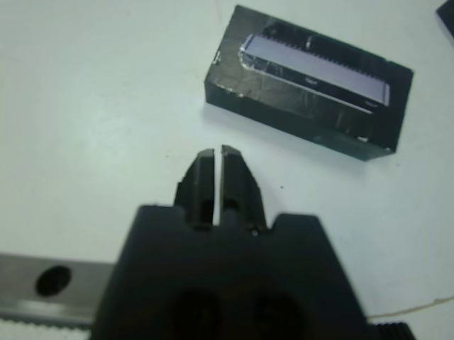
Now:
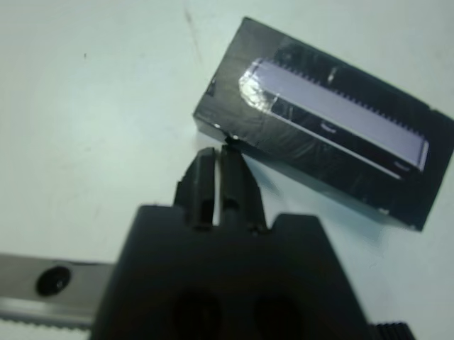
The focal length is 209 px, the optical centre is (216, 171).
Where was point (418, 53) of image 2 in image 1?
[400, 39]
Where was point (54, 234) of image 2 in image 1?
[94, 159]
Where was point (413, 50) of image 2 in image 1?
[396, 36]
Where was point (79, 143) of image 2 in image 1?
[122, 87]
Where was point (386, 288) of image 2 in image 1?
[372, 220]
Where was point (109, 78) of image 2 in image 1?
[152, 38]
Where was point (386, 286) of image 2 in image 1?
[372, 218]
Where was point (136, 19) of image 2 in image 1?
out of view
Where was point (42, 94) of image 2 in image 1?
[94, 46]
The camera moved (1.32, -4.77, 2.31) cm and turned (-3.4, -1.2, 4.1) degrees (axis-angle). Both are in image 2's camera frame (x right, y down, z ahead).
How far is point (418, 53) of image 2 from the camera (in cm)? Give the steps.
In image 1: (400, 39)
Lens distortion: too large to triangulate
Estimated depth ≈ 12.1 cm
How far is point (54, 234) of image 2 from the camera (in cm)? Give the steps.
In image 1: (94, 159)
Lens distortion: small
With the camera's turn undone = (94, 159) rotated by (3.4, 1.2, -4.1) degrees = (98, 155)
Shift in y = 155 − 234 = -79 px
Pixels from centre = 155 − 171 = -16 px
Depth = (focal length × move down − pixels from centre × move ahead) ÷ shift = (209 × (-4.77) − (-16) × 2.31) ÷ (-79) = (-996.93 − (-36.96)) ÷ (-79) = -959.97 ÷ (-79) = 12.2 cm
